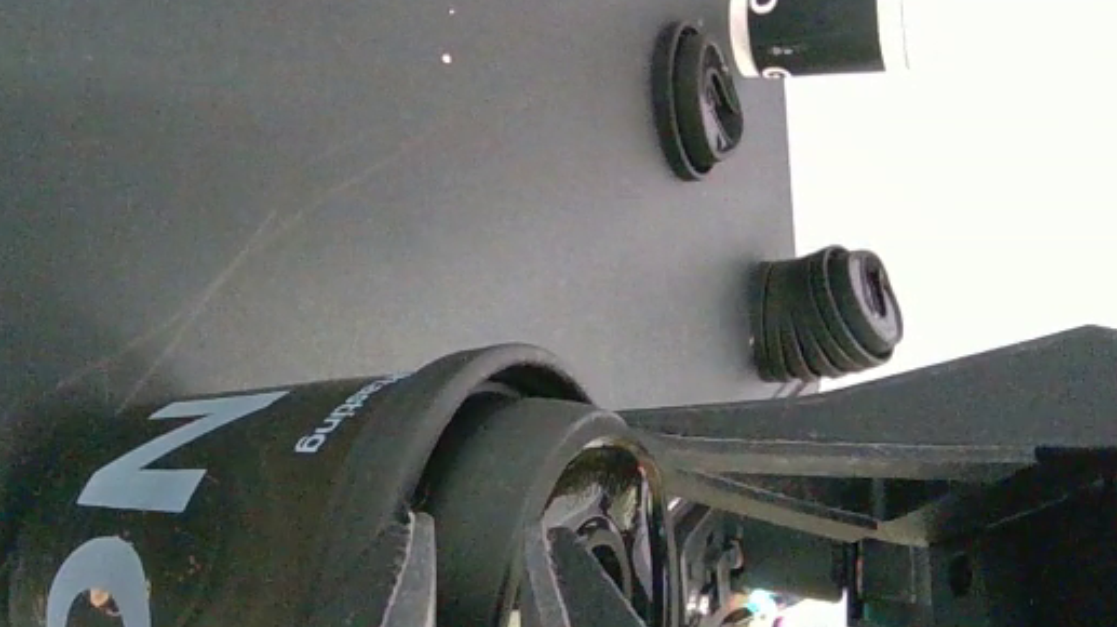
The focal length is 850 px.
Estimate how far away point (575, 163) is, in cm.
36.3
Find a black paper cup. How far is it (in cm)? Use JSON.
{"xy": [828, 16], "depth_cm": 53.1}
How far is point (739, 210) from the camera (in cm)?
57.8
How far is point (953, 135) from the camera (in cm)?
68.9
